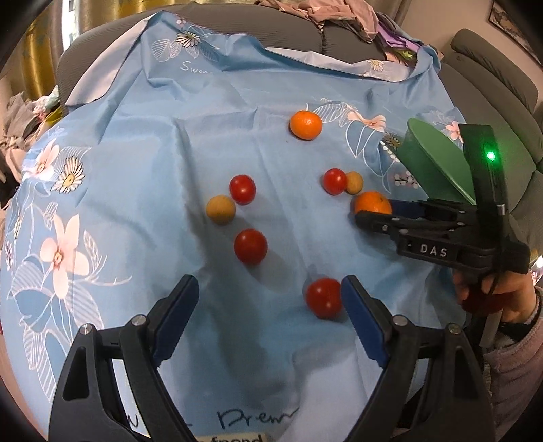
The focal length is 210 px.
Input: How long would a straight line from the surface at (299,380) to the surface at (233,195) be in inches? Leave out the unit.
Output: 6.4
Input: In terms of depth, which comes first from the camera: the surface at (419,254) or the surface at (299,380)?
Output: surface at (299,380)
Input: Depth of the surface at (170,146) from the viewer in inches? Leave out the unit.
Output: 7.5
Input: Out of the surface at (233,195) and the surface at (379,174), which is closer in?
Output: surface at (233,195)
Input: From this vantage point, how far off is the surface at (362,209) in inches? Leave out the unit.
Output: 7.8
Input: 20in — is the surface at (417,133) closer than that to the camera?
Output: yes
